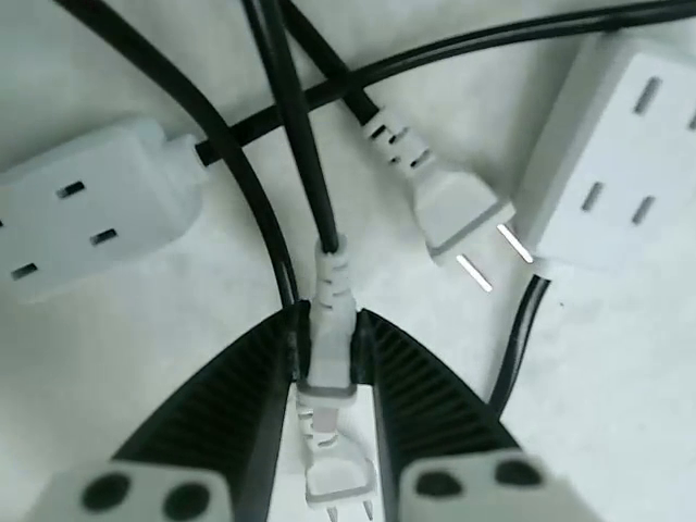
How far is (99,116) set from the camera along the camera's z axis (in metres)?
0.125

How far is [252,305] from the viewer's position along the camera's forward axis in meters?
0.150

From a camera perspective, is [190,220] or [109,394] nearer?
[190,220]

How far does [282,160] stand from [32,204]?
0.060 meters

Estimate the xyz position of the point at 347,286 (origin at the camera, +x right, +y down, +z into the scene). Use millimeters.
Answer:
(-3, 6, 125)

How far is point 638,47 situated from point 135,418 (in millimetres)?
180

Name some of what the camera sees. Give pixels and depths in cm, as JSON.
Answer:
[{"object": "white outlet socket", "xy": [616, 152], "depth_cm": 10.9}, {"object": "white two-prong plug", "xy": [327, 375], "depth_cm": 12.6}]

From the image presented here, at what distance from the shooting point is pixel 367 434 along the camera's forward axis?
0.172 metres

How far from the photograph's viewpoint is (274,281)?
0.480 ft

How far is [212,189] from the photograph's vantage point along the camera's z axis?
0.133 metres

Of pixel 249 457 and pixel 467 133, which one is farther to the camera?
pixel 467 133

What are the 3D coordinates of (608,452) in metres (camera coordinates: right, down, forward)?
(0.090, 0.070, 0.179)

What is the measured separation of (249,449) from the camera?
85 millimetres

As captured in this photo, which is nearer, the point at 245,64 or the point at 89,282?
the point at 245,64

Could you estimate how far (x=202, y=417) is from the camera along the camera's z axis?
0.091 m

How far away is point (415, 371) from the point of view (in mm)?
107

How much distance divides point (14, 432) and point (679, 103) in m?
0.221

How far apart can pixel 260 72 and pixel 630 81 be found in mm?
83
